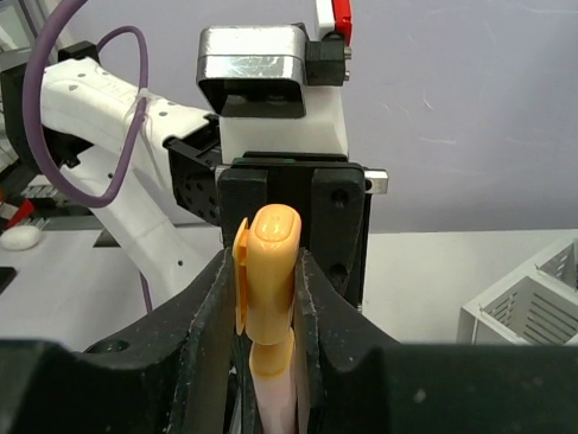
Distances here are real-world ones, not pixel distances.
Operator: how far away is the spot at pixel column 12, row 329 from the spot at pixel column 334, row 117
Don't use digits.
Robot: Seven hundred twenty-one millimetres.
Operator: Is the spot at pixel column 334, row 117 further away from the camera than the spot at pixel column 12, row 329? Yes or no?
Robot: No.
Operator: Estimate depth: the spot at pixel column 255, row 302. Don't use digits.
Robot: One hundred thirty-six millimetres.
